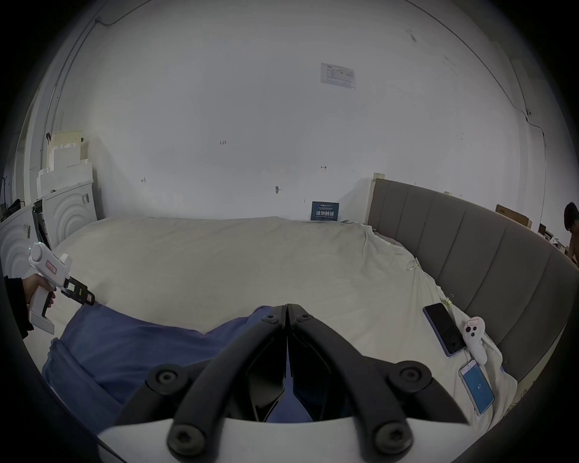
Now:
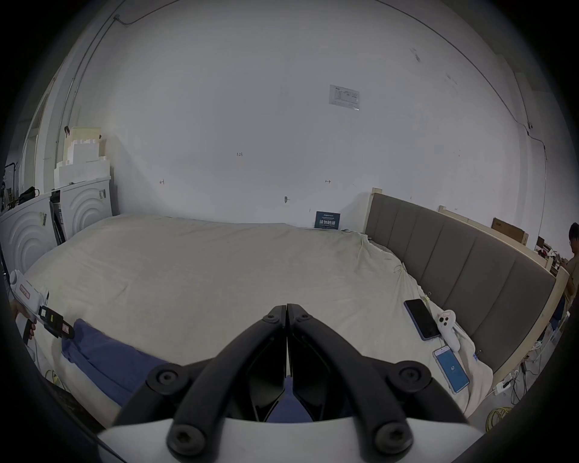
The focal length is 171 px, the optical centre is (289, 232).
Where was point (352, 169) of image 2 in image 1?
[350, 153]
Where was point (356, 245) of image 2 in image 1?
[360, 239]
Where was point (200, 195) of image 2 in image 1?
[183, 191]
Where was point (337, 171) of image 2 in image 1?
[334, 156]
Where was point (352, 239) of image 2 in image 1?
[354, 231]
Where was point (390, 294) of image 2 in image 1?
[406, 299]
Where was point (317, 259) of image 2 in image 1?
[316, 258]
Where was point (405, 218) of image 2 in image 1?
[415, 205]
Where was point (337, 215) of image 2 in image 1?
[336, 205]
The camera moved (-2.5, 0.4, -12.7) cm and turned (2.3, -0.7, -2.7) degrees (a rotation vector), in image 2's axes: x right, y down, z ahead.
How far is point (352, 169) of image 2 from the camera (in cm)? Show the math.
Same point in image 1: (350, 153)
Lens distortion: too large to triangulate
Depth ≈ 108.8 cm
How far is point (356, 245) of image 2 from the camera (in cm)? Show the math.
Same point in image 1: (360, 239)
Lens distortion: small
With the camera's turn undone = (360, 239) rotated by (-2.3, 0.7, 2.7) degrees = (362, 249)
Shift in x = 362 - 356 = 6 px, too small to triangulate
Depth ≈ 87.9 cm
